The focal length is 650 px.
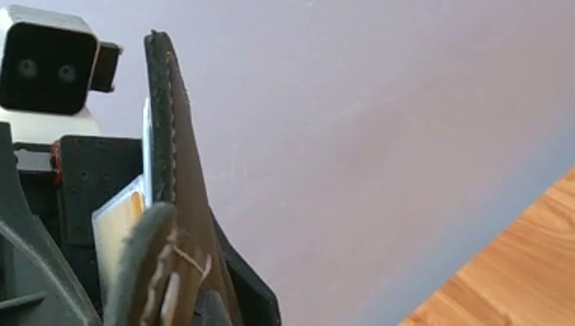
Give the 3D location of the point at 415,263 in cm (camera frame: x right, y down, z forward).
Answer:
(14.1, 11.4, 74.5)

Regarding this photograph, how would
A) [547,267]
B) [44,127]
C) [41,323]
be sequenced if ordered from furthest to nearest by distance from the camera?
[547,267] → [44,127] → [41,323]

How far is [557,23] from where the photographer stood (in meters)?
0.741

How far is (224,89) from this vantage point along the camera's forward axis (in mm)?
655

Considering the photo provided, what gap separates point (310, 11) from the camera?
666 millimetres

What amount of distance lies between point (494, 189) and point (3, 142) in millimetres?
615

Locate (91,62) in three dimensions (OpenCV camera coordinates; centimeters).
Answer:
(-9.0, -4.6, 29.2)

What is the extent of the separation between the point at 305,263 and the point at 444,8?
0.300m

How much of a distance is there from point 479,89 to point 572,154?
0.141 m

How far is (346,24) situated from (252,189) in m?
0.190

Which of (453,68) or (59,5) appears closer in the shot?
(59,5)

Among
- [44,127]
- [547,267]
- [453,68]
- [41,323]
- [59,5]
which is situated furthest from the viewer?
[453,68]

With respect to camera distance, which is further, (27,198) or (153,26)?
(153,26)

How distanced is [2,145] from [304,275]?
50.5 centimetres

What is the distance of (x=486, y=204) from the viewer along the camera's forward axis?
75.5cm

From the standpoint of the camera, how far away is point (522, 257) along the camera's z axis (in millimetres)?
674

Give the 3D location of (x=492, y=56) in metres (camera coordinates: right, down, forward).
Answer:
(0.212, -0.110, 0.728)

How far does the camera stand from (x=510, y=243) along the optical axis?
2.304 ft

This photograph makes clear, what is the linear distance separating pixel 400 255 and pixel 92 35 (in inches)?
20.60

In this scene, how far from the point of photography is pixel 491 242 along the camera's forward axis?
72.8cm

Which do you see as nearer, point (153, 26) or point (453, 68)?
point (153, 26)

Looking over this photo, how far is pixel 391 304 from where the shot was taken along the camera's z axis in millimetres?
745

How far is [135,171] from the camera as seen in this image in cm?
28.3
